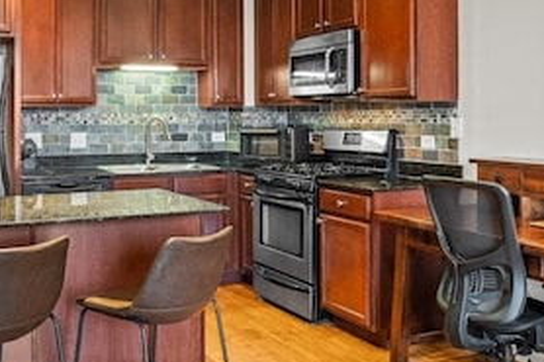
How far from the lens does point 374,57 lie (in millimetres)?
4305

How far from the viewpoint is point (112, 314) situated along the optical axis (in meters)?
2.56

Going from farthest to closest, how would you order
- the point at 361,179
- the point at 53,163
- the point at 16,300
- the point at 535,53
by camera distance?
1. the point at 53,163
2. the point at 361,179
3. the point at 535,53
4. the point at 16,300

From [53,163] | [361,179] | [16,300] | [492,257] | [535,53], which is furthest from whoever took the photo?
[53,163]

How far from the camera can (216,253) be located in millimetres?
2634

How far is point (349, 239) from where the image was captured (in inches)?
164

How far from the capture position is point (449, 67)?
13.7ft

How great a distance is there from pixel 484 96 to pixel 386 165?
0.89 meters

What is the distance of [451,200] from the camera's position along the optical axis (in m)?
3.06

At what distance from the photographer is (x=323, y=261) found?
441 cm

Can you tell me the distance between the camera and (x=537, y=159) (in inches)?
145

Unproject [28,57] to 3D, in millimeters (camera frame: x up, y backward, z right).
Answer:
(852, -4927, -1687)

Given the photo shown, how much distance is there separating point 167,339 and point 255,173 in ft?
6.44

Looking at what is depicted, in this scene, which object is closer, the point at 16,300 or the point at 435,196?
the point at 16,300

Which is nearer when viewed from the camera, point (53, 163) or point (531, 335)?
point (531, 335)

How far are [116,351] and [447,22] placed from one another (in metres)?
2.51

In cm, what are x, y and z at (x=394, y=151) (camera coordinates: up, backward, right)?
(19, -471, 76)

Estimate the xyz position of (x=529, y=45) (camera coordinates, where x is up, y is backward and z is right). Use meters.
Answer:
(0.68, -3.74, 1.28)

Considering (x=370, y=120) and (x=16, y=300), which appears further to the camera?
(x=370, y=120)

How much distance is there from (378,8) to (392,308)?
1.68 m

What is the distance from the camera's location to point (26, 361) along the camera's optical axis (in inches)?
114

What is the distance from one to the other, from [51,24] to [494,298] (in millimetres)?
3478

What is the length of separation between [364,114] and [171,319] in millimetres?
2796
